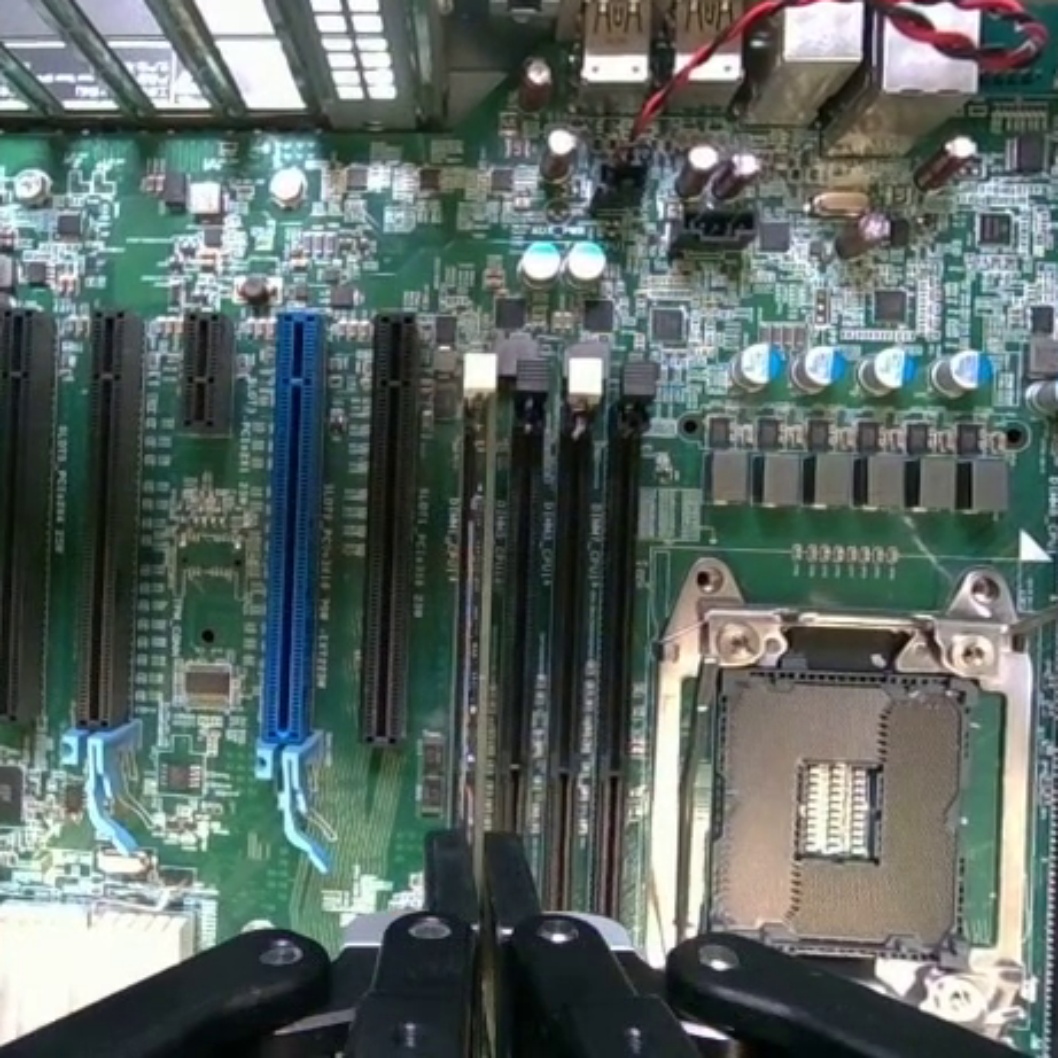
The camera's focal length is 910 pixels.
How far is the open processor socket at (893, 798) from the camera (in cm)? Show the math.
True size ≈ 7.8 cm
Edge pixels: (653, 792), (1031, 802)
Size in the image = sqrt((1031 - 653)^2 + (802 - 792)^2) = 378 px
Depth = focal length * true size / size in the image = 910 * 7.8 / 378 = 18.8 cm
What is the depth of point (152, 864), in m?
0.200
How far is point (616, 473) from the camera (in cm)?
19.0
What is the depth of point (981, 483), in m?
0.183
